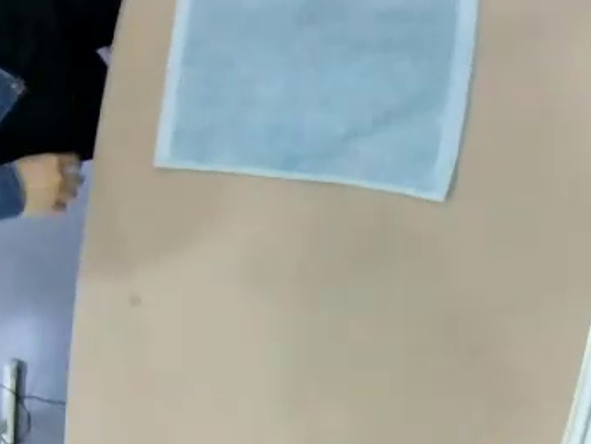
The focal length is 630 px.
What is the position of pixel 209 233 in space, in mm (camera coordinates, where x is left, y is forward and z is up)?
(95, 683, -12)

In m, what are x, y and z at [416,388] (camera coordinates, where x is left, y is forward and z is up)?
(-0.115, 0.572, -0.157)

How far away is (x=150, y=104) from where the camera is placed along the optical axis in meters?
0.73

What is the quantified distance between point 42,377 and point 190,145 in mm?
1671

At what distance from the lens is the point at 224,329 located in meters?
0.67

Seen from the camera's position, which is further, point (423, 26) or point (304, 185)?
point (304, 185)

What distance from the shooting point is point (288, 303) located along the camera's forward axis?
2.088 feet

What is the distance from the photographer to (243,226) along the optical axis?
66.4 cm

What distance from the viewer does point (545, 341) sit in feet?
1.71

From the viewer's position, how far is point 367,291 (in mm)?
599

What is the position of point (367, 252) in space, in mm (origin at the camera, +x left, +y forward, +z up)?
(-70, 602, -29)

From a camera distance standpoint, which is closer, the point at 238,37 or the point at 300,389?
the point at 300,389

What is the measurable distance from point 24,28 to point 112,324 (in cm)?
42.7

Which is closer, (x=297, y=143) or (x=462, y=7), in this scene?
(x=462, y=7)

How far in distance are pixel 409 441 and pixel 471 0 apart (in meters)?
0.43

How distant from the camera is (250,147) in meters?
0.66

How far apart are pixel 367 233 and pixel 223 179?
0.578ft

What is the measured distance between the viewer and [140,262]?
72.6cm

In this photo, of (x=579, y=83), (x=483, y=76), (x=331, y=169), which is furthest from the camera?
(x=331, y=169)

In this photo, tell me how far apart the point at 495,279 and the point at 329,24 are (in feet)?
1.01

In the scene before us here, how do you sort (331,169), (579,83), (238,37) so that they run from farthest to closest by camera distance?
1. (238,37)
2. (331,169)
3. (579,83)

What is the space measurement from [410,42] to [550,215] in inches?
8.45

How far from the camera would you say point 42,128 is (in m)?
0.85
